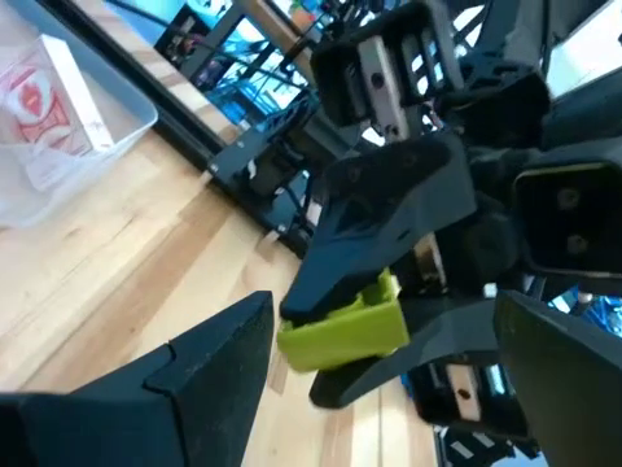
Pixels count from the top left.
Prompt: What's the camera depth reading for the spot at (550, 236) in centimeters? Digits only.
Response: 15.7

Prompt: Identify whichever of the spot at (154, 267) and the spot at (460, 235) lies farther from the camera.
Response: spot at (154, 267)

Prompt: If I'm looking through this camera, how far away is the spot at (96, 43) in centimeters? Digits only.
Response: 53.6

